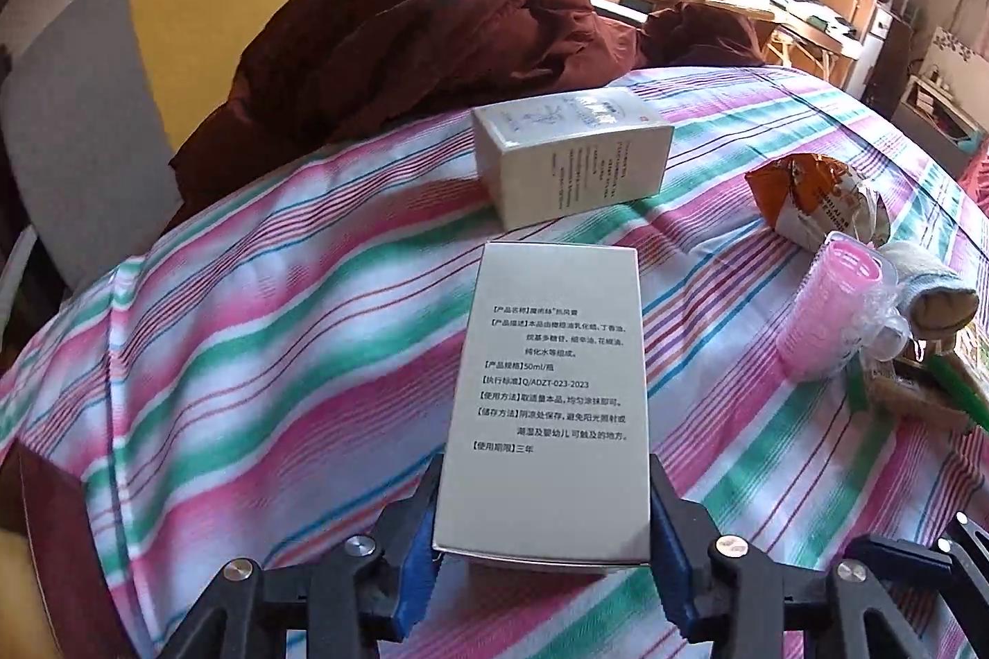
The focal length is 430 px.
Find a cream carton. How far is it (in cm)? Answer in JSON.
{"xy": [546, 379], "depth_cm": 10.8}
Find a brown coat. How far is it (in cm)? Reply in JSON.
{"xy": [387, 46], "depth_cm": 20.7}
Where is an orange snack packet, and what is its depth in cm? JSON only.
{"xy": [803, 192], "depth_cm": 19.7}
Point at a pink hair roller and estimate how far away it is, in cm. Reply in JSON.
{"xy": [831, 310], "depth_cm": 14.3}
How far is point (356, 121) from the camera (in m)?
0.248
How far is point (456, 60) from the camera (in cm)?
22.4
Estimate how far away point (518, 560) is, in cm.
8.7
